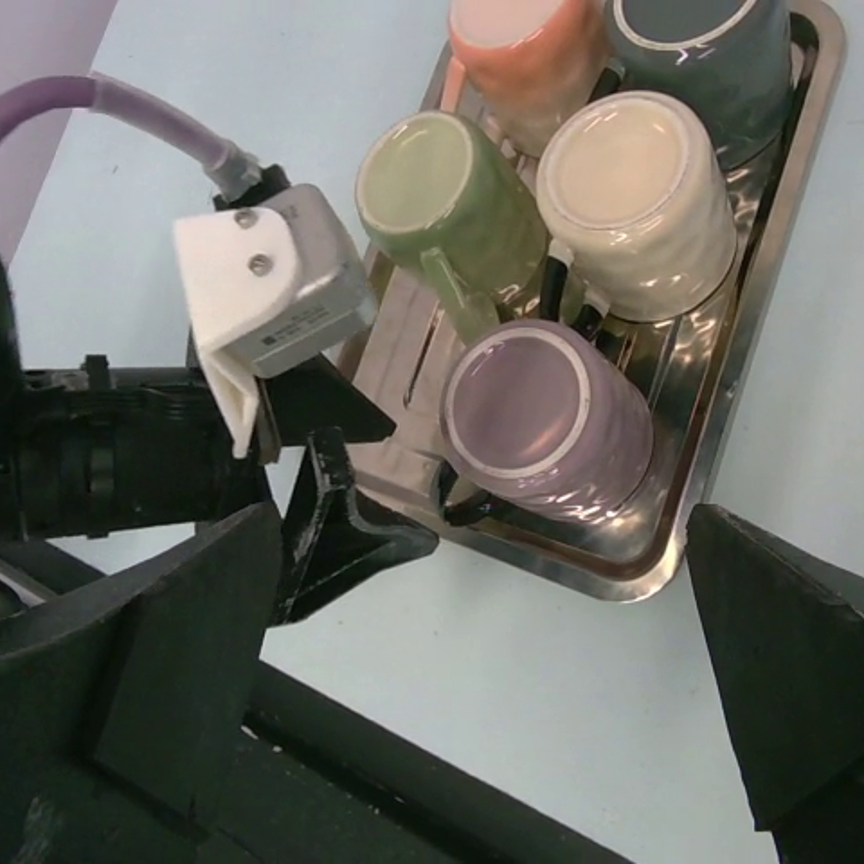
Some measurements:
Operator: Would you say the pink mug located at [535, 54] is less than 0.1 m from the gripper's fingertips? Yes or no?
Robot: no
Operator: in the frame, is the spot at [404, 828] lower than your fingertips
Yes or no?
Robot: yes
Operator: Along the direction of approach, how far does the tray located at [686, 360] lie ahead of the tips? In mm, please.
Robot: 185
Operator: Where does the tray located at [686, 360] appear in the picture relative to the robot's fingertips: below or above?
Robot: above
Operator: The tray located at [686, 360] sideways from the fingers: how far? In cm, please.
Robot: right by 10.6
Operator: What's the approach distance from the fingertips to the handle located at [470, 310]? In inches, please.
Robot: 8.3
